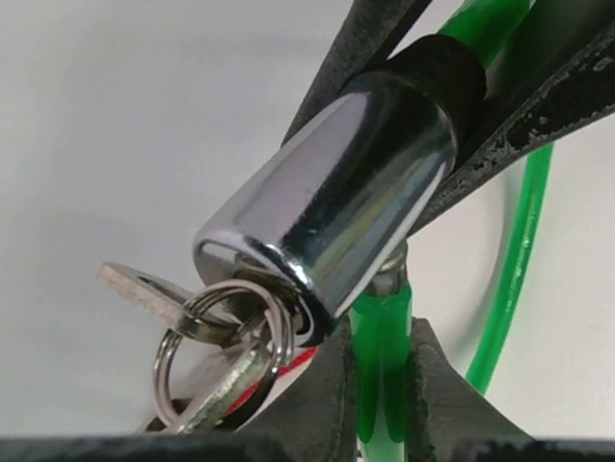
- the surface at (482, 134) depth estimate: 4 in
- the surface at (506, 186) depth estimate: 12 in
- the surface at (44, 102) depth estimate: 16 in
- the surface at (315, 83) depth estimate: 4 in
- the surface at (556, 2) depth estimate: 4 in
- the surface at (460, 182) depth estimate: 4 in
